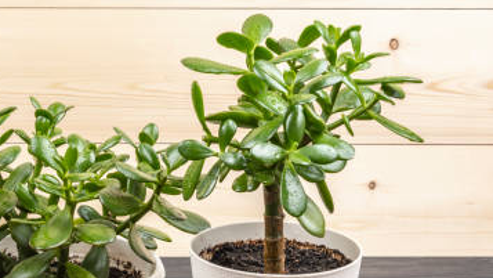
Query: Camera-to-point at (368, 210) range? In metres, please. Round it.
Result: 2.0 metres
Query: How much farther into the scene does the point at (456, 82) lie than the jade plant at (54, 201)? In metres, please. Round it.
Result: 0.5 metres
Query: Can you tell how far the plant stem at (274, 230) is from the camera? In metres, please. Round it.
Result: 1.4 metres
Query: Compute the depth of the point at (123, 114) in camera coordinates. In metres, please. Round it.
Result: 1.9 metres
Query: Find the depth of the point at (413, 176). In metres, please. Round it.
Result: 1.9 metres
